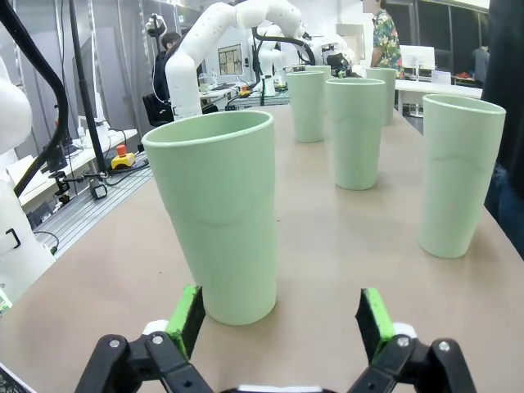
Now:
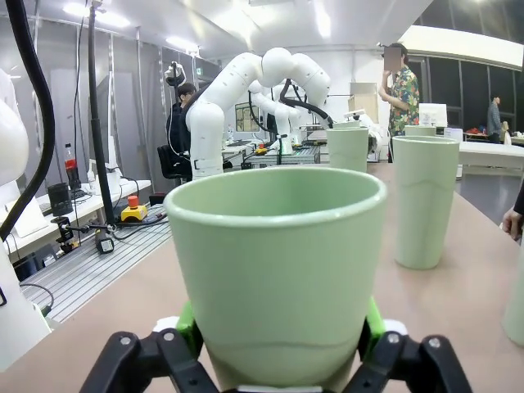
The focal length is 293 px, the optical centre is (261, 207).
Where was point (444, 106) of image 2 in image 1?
[431, 48]
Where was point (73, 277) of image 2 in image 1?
[73, 223]
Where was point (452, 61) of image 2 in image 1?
[441, 6]
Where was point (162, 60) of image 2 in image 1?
[143, 12]
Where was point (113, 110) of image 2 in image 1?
[97, 65]
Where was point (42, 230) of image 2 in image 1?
[41, 186]
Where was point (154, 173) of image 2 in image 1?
[141, 122]
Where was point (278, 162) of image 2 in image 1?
[261, 103]
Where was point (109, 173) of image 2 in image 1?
[98, 127]
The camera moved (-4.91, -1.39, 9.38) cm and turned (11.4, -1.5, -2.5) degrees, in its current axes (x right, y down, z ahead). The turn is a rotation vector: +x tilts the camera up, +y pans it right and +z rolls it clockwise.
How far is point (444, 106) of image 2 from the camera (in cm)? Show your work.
In image 1: (431, 48)
Lens distortion: too large to triangulate
Depth: about 417.6 cm
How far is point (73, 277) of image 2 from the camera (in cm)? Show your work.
In image 1: (73, 223)
Lens distortion: too large to triangulate
Depth: about 66.5 cm
